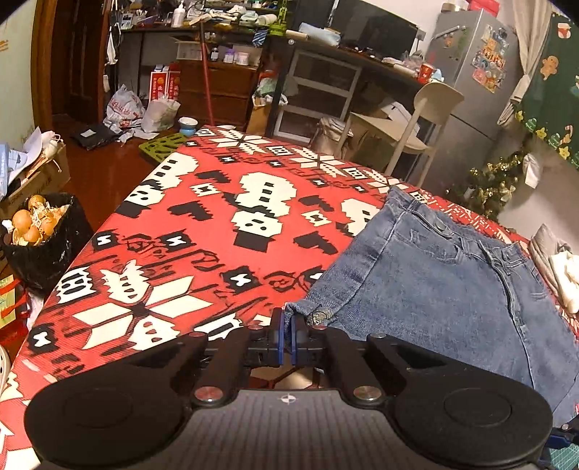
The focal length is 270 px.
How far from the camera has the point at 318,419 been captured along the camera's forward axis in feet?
0.173

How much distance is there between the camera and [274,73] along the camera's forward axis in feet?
4.659

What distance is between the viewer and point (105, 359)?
0.133 meters

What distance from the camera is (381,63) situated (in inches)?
48.31

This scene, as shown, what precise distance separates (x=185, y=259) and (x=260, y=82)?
64.79 inches

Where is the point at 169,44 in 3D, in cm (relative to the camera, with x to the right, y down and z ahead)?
(-88.5, -154.5, 140.6)

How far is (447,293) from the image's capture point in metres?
0.244

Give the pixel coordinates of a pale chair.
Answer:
(423,119)

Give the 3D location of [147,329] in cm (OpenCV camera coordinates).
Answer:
(-9.5, 5.2, 15.9)

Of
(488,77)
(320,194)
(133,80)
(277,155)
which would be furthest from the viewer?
(133,80)

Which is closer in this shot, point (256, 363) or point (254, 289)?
point (256, 363)

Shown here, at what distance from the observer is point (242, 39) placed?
1215mm

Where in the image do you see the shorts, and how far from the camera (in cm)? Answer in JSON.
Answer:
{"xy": [434, 275], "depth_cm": 25.9}

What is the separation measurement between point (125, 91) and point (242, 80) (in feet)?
2.811

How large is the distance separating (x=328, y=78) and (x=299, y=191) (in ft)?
5.349

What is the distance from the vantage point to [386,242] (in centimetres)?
27.6

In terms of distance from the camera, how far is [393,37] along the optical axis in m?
1.357

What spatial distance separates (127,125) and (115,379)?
6.254 ft

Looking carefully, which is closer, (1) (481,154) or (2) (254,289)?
(2) (254,289)
